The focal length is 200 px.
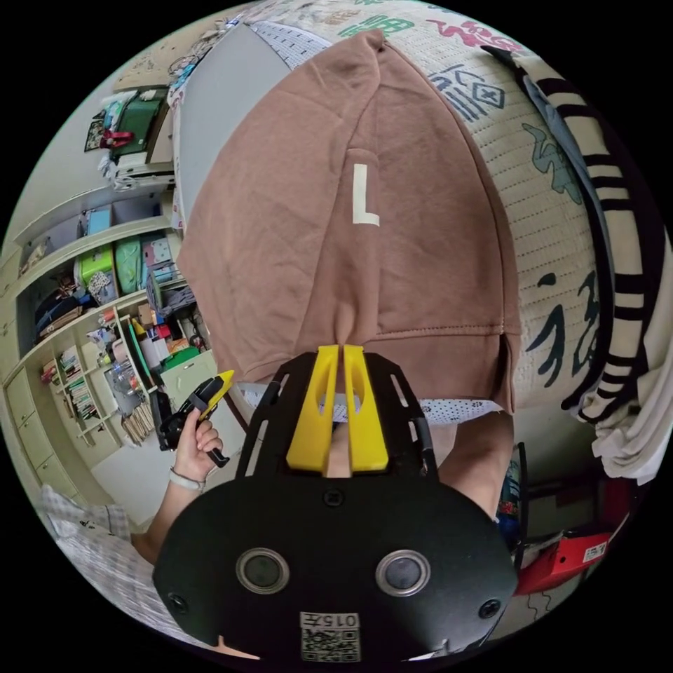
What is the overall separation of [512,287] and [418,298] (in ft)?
0.240

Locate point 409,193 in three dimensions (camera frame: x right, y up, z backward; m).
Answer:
(0.054, 0.118, -0.121)

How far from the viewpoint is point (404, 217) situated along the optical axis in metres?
0.132

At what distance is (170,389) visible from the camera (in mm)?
1287

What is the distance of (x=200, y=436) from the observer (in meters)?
0.266

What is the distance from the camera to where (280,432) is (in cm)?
7.0

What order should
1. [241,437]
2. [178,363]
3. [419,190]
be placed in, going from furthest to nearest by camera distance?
1. [241,437]
2. [178,363]
3. [419,190]

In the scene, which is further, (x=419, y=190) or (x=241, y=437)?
(x=241, y=437)

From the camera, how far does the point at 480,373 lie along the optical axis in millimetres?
130

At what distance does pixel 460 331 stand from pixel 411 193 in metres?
0.114

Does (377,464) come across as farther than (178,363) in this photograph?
No

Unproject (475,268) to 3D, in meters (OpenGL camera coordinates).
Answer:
(0.099, 0.055, -0.118)

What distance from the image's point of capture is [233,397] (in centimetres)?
204.2

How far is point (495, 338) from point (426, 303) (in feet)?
0.196

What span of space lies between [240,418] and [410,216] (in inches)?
103.45

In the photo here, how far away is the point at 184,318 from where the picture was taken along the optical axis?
177.0cm

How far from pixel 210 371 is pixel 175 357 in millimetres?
392

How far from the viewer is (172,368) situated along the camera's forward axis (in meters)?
1.339

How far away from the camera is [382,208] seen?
137mm

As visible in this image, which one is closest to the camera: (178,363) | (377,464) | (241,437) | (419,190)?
(377,464)

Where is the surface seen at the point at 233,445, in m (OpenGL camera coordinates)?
(-1.293, -1.217, -1.988)

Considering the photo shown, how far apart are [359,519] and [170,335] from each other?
2.341m

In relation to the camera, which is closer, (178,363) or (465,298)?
(465,298)
